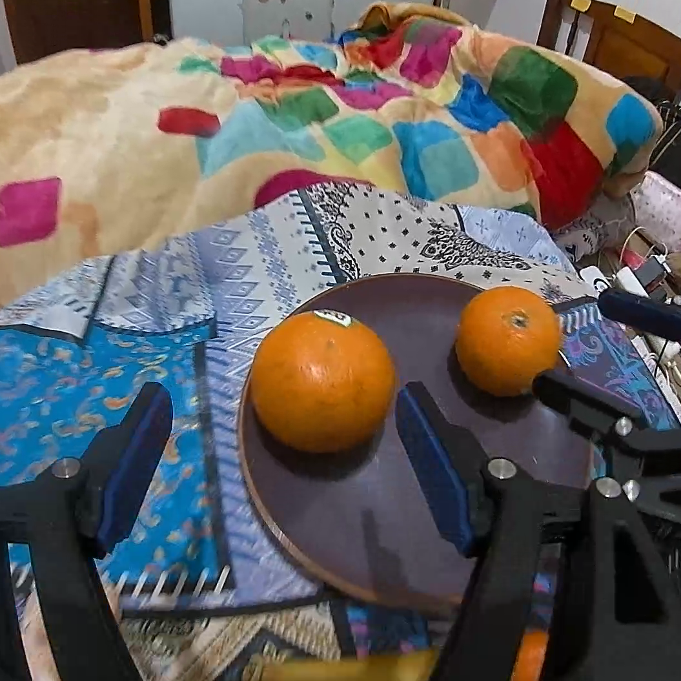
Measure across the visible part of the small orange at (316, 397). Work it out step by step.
Physical span ≈ 6.5 cm
Edges: (299, 450), (344, 314)
Span in pixels = √((344 - 299)² + (450 - 314)²) = 143 px
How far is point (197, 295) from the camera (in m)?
0.355
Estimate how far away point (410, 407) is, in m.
0.100
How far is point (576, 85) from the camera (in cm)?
43.2
